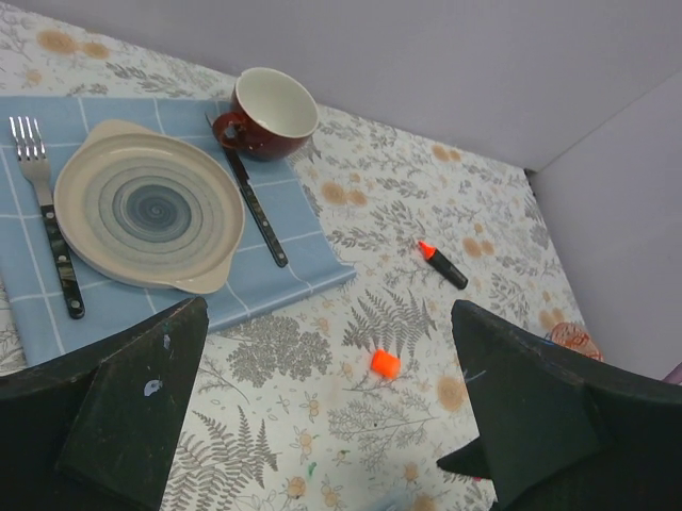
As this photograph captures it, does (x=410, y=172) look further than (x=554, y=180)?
No

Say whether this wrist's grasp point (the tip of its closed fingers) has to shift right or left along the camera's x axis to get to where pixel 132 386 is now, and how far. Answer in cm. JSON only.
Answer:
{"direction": "left", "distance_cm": 4.5}

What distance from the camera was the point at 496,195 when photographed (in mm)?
812

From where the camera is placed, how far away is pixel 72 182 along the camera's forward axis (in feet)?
1.349

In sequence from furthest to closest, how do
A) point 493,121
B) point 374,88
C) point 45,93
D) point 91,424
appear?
point 493,121
point 374,88
point 45,93
point 91,424

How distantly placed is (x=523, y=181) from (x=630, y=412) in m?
0.933

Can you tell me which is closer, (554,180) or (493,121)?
(493,121)

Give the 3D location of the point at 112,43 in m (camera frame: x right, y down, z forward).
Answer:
(-0.286, -0.281, 0.537)

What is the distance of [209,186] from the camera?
1.604 feet

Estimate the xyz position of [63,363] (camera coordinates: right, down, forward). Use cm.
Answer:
(-5.7, 2.2, 8.8)

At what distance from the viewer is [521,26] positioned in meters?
0.608

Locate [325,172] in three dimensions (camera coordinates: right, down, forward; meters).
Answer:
(-0.010, -0.127, 0.614)

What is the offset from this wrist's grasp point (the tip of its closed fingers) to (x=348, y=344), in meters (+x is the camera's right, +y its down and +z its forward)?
(0.021, 0.083, 0.349)

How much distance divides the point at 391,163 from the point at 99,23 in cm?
45.6

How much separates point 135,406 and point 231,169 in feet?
1.514

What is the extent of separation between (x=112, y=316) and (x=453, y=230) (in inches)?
20.51

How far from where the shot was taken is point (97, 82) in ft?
1.631

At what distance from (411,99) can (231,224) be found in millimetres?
413

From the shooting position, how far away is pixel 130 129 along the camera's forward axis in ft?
1.513

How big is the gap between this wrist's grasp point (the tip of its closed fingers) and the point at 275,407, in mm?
309

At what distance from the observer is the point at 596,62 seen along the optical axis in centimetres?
68.5

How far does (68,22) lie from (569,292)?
90.0cm

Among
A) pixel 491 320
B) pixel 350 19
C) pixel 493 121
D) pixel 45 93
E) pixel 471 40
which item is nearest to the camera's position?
pixel 491 320

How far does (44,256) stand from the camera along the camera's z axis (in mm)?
377

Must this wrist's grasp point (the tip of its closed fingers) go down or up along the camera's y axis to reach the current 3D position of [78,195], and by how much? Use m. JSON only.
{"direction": "up", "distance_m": 0.081}

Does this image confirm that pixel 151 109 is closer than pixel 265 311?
No

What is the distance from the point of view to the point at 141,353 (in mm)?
100
